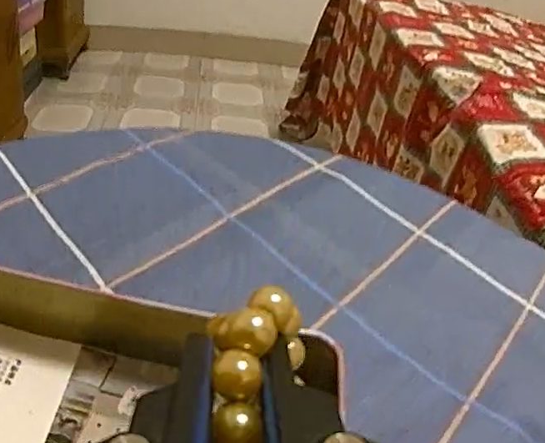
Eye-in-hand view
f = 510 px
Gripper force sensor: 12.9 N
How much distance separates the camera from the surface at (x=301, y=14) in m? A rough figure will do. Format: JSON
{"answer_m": 2.10}
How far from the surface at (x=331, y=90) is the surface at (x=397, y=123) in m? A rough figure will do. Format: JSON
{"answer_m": 0.49}
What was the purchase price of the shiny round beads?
The photo cannot show that.
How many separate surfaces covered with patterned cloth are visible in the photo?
There are two surfaces covered with patterned cloth.
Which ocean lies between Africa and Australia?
The Indian Ocean lies between Africa and Australia.
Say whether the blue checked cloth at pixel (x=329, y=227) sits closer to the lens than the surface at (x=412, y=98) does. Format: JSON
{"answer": true}
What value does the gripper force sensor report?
12.9 N
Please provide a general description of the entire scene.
A dark gripper is positioned at a cluster of shiny, gold-coloured beads near the corner of an open container that holds printed paper. The container rests on a blue surface with a pattern of crossing lines. In the background are a red patterned cover, a patterned tile floor and some brown wooden furniture.
